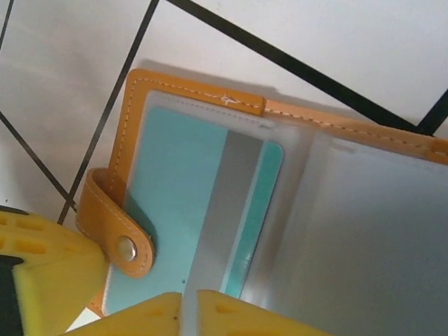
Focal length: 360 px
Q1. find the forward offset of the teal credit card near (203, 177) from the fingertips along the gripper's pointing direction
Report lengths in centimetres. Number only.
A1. 3.6

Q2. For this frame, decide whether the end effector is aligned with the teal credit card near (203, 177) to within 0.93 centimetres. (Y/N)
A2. N.

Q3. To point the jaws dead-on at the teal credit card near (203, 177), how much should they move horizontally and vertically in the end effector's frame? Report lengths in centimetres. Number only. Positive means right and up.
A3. [0.5, 2.1]

